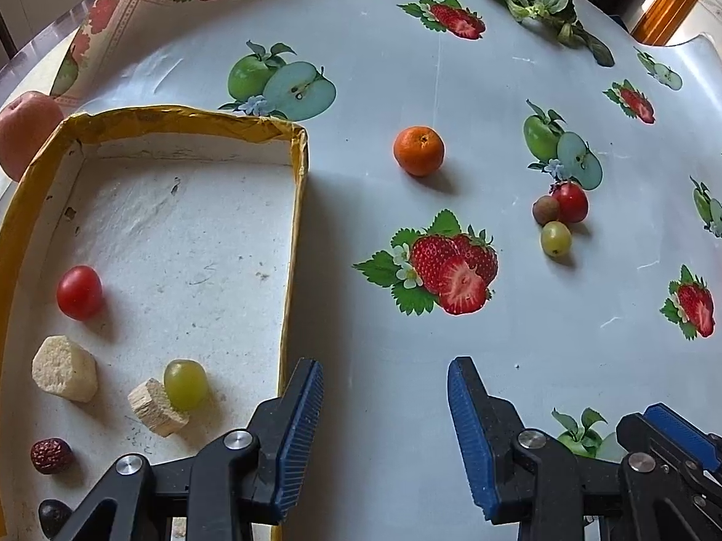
Operator: First claim: the orange @ (418, 148) is nearer the camera than the small red tomato @ (80, 286). Second claim: the small red tomato @ (80, 286) is nearer the camera than the orange @ (418, 148). Which is false, the first claim or the second claim?
A: the first claim
B: the second claim
Robot: A
Operator: With view-space z negative in front of the camera, would the orange @ (418, 148) or the small red tomato @ (80, 286) have a z of smaller magnitude? Select the orange @ (418, 148) or the small red tomato @ (80, 286).
A: the small red tomato
B: the orange
Robot: A
Operator: A horizontal scan of the image sees the small red tomato @ (80, 286) before the orange @ (418, 148). At which edge, left or right, does the scan finish?
A: left
B: right
Robot: B
Operator: If a laser dot intended for the orange @ (418, 148) fell on the small red tomato @ (80, 286), would the dot be off to the left or right of where it should be?
A: right
B: left
Robot: B
